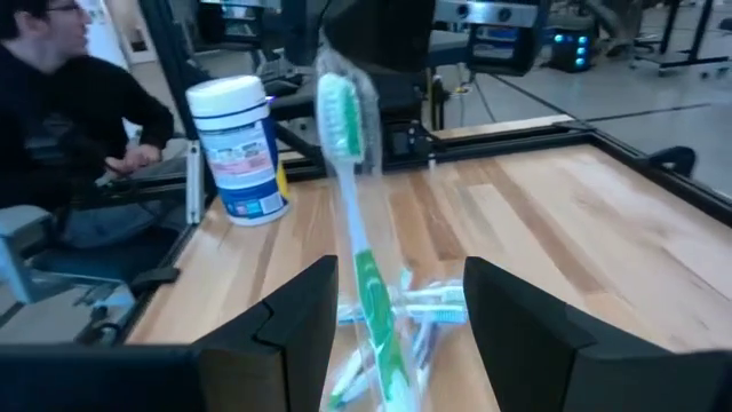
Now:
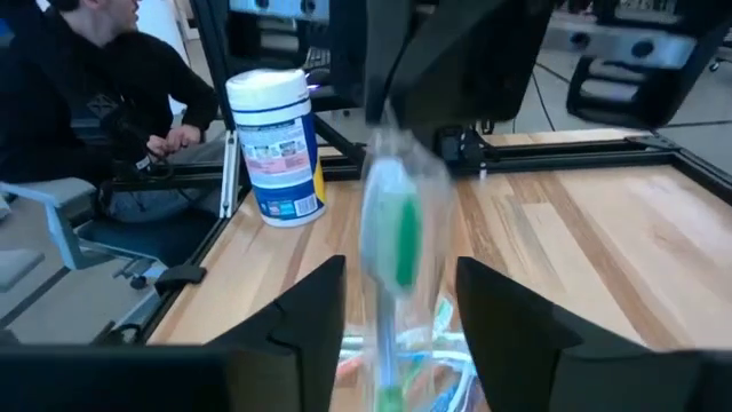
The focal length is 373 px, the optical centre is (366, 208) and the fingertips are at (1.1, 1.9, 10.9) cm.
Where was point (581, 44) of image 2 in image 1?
[464, 14]
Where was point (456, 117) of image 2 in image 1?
[379, 64]
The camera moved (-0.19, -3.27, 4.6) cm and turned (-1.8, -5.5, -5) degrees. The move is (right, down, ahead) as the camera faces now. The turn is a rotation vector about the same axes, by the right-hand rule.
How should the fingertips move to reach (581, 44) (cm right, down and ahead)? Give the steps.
In image 1: (464, 14)
Lens distortion: small
With the camera's turn undone = (464, 14) rotated by (1.8, 5.5, 5) degrees = (524, 3)
Disparity in x = 524 - 581 = -57 px
Pixels from centre = 524 - 366 = 158 px
Depth = (focal length * move right - pixels from centre * move ahead) / disparity = (373 * (-0.19) - 158 * 4.6) / (-57) = (-70.87 - 726.8) / (-57) = -797.67 / (-57) = 14.0 cm
Right of the camera ~ 8.2 cm
Down from the camera ~ -6.3 cm
Offset = (right, down, depth) - fingertips = (8.2, -6.3, 14.0) - (1.1, 1.9, 10.9) = (7.1, -8.2, 3.1) cm
Between the fingers? no
